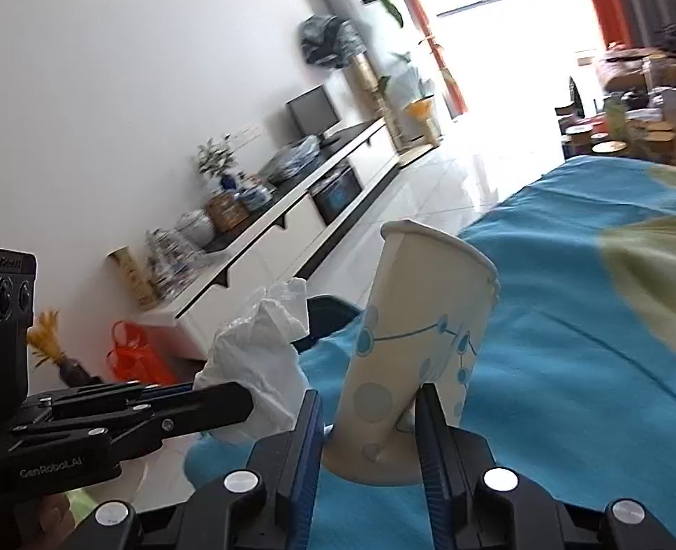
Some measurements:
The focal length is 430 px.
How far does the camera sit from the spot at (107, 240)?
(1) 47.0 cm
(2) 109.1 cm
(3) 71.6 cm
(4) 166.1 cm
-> 4
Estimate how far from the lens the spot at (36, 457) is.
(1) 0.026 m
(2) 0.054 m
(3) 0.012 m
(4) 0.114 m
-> 4
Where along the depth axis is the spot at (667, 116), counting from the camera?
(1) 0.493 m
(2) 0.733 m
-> 2
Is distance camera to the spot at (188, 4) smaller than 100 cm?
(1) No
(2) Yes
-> 1
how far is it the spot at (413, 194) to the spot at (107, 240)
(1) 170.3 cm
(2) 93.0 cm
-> 1
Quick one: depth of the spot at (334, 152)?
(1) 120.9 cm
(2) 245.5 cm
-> 2
